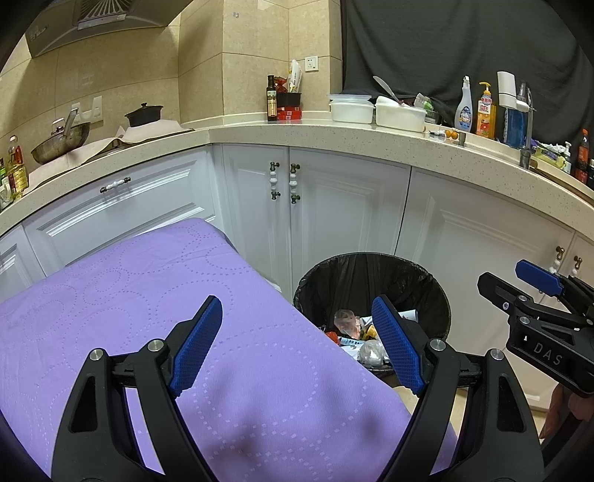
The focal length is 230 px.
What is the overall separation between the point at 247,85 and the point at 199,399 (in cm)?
116.2

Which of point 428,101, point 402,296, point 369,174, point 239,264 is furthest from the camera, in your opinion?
point 428,101

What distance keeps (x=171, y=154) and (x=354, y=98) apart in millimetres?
708

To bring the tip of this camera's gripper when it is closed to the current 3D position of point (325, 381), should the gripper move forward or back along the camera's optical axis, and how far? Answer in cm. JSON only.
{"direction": "forward", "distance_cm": 4.7}

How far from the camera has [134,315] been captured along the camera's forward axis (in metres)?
0.228

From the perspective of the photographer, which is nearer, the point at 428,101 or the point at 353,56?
the point at 428,101

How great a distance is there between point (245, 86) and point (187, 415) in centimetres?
117.0

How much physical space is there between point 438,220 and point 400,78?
0.794 meters

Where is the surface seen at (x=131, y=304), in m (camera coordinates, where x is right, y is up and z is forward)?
(-0.229, -0.089, 0.243)

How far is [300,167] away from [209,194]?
482 mm

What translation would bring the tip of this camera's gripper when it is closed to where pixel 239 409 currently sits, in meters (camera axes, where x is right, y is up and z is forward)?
(-0.050, -0.110, 0.020)

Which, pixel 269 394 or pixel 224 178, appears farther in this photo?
pixel 224 178

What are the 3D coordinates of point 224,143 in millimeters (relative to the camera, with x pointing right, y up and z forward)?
(-281, 364, 776)

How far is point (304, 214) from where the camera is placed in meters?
0.685

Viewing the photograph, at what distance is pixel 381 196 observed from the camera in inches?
20.02

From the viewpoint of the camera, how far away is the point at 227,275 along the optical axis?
30.6cm

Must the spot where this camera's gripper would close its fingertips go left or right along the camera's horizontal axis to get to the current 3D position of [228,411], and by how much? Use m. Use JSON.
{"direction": "left", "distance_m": 0.059}

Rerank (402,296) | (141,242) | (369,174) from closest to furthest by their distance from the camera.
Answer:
(141,242) → (402,296) → (369,174)

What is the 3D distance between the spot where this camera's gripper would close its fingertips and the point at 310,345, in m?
0.110

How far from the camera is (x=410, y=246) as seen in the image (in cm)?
50.7

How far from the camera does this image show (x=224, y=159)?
81.8cm

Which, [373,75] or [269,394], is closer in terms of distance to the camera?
[269,394]

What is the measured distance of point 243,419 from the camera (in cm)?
14.3

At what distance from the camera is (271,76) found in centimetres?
87.2

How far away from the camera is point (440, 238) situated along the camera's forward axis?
448mm

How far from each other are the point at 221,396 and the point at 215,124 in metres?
1.058

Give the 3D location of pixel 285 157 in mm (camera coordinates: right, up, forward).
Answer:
(-38, 239, 630)
